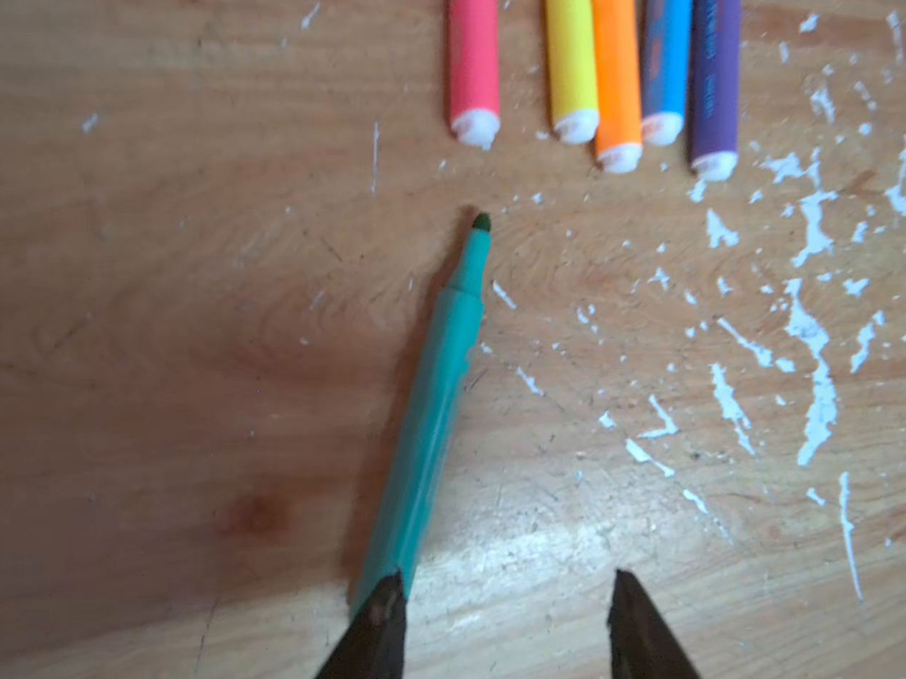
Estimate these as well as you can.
Operator: Which side edge of the image does the green pen near x=431, y=411 manage to be nearer to than the purple pen near x=719, y=1, right or left?
Robot: left
Operator: If a push sent the purple pen near x=719, y=1 sliding toward the green pen near x=431, y=411, which direction would it head from the camera's viewpoint, right or left?
Robot: left
Operator: If you swept your eyes down from the top edge of the picture, which of the purple pen near x=719, y=1 or the green pen near x=431, y=411 would you come to first?
Robot: the purple pen
